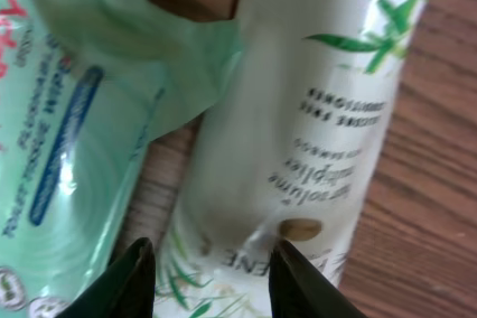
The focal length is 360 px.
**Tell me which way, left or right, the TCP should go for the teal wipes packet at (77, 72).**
Left.

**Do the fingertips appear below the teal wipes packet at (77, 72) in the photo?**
Yes.

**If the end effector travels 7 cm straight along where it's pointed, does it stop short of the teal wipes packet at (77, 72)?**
No.

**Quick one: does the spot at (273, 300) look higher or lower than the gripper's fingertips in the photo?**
Lower.

